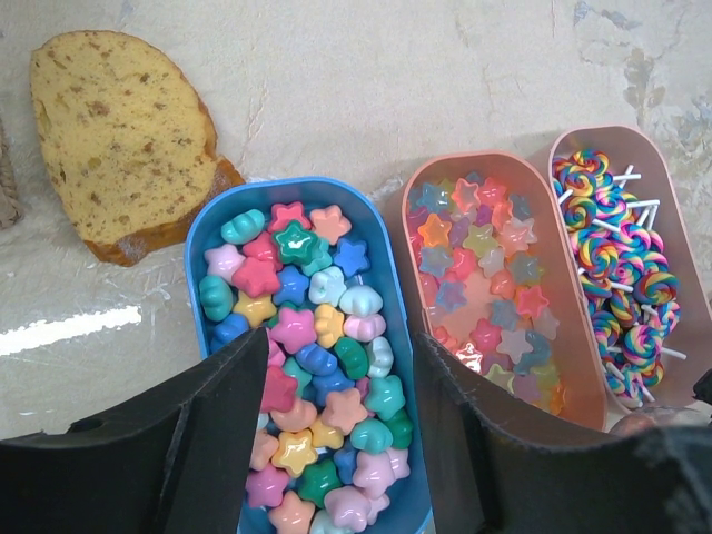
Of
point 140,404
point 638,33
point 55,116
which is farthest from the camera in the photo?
point 638,33

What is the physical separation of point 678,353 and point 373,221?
21.9cm

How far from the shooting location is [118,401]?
0.22m

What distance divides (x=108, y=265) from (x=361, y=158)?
159 millimetres

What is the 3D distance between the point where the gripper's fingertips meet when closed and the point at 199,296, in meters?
0.10

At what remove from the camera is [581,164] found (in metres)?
0.30

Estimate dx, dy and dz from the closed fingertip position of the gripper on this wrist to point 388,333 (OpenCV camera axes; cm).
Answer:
(2.3, 1.1, 9.6)

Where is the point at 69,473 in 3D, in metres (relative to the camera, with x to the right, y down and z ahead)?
(-0.032, 0.022, 0.046)

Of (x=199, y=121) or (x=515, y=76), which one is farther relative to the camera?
(x=515, y=76)

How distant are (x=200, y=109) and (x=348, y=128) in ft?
0.30

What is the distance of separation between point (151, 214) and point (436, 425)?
178mm

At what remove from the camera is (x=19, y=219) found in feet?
0.72

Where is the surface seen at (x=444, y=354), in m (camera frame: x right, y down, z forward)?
(0.022, 0.023, 0.118)

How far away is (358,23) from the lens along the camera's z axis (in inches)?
11.61

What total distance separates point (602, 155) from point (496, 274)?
0.400 ft

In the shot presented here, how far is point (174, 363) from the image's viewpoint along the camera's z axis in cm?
22.9

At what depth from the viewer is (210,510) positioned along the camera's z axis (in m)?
0.09

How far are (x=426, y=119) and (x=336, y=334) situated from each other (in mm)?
162

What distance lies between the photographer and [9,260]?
0.709ft

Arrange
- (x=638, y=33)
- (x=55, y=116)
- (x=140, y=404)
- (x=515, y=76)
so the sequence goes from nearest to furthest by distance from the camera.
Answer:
(x=140, y=404) < (x=55, y=116) < (x=515, y=76) < (x=638, y=33)

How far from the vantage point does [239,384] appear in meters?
0.11

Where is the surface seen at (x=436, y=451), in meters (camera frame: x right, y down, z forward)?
(0.018, 0.043, 0.104)

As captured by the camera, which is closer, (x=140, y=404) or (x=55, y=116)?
(x=140, y=404)

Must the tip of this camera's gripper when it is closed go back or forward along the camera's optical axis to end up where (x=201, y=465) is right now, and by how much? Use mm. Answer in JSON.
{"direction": "back", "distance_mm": 63}

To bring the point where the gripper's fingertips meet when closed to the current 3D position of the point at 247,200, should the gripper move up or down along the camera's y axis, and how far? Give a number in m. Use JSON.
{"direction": "up", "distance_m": 0.060}

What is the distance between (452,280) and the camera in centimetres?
26.4
